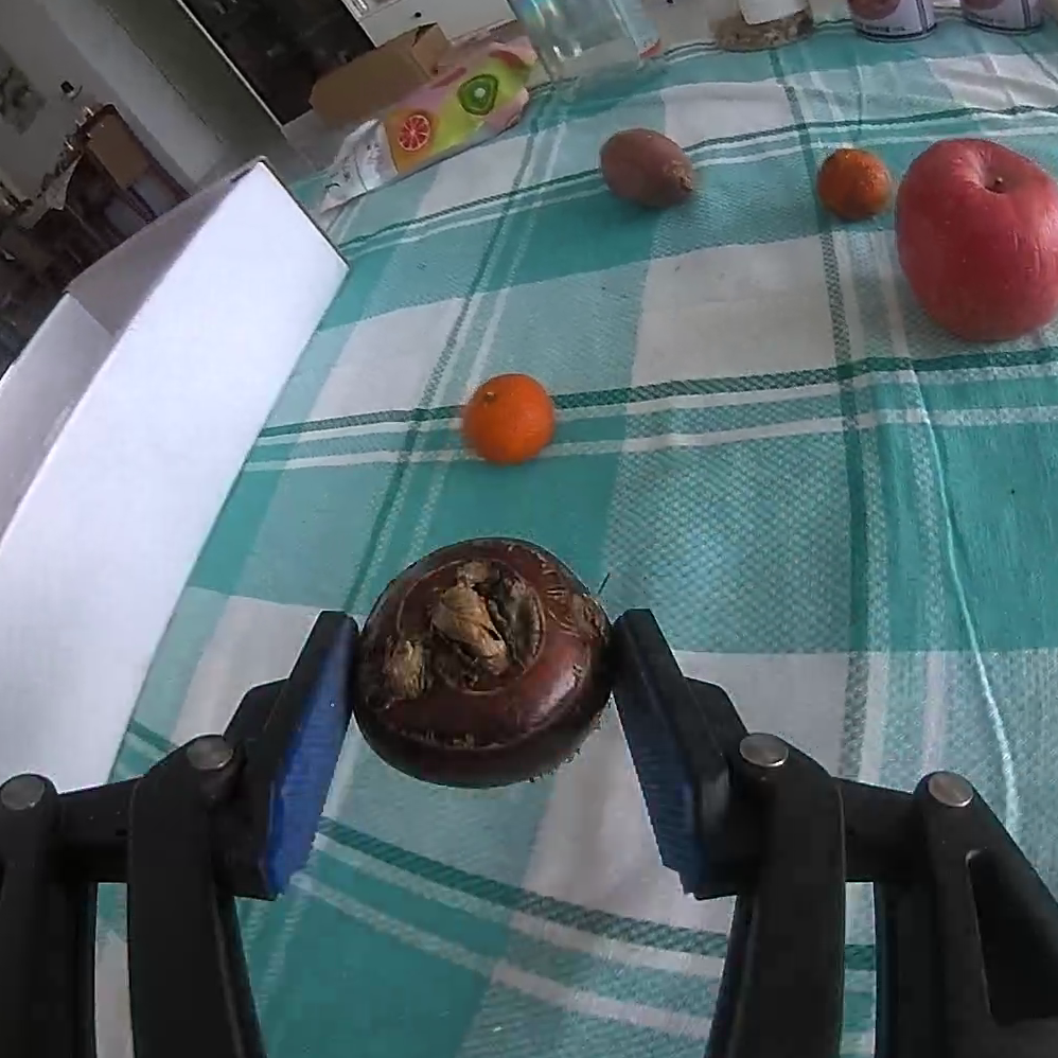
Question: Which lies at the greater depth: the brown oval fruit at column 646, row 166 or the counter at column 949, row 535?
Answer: The brown oval fruit.

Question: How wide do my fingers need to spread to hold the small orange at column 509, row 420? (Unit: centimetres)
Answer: Approximately 3.4 centimetres.

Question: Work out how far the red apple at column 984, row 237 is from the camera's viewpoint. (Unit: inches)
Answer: Approximately 5.6 inches.

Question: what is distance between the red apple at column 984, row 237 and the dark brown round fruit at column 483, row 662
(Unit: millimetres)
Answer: Approximately 181 millimetres.

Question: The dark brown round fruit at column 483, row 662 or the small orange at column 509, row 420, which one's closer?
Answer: The dark brown round fruit.

